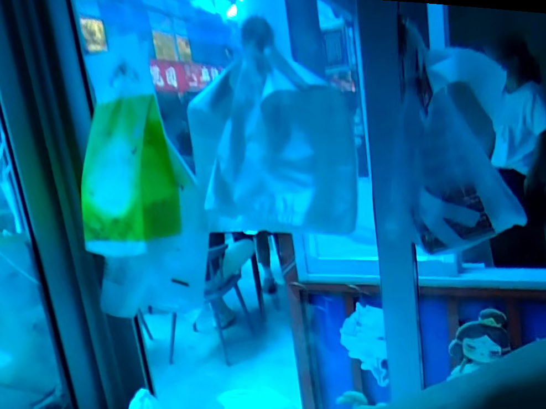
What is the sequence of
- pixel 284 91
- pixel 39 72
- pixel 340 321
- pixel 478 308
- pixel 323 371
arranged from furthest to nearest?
1. pixel 323 371
2. pixel 340 321
3. pixel 478 308
4. pixel 39 72
5. pixel 284 91

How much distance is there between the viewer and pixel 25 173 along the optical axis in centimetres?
69.6

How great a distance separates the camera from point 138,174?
61.3 centimetres

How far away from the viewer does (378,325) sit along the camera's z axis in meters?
1.535

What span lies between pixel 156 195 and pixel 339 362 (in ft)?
4.188

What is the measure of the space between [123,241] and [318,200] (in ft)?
0.977

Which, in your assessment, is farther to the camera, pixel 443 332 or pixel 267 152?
pixel 443 332

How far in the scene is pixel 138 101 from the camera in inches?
25.55

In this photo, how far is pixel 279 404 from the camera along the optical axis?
0.612 m

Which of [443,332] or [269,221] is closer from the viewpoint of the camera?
[269,221]

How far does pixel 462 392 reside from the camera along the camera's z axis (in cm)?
31.5

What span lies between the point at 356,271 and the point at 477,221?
1.101m

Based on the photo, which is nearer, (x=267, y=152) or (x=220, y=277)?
(x=267, y=152)

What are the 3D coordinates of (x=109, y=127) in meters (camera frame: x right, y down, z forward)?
(-0.252, -0.119, 0.655)

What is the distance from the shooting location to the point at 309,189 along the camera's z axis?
52.5cm

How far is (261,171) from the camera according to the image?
1.849ft

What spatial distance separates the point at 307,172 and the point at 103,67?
1.273 ft

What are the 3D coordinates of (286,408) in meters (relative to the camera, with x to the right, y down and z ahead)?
(0.019, 0.292, 0.607)

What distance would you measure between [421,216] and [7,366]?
3.069 ft

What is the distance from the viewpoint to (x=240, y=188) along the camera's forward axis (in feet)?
1.874

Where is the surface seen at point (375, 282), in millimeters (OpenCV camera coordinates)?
(379, 290, 1572)

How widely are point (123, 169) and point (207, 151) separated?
4.88 inches

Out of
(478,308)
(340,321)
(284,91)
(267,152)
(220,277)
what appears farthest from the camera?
(220,277)
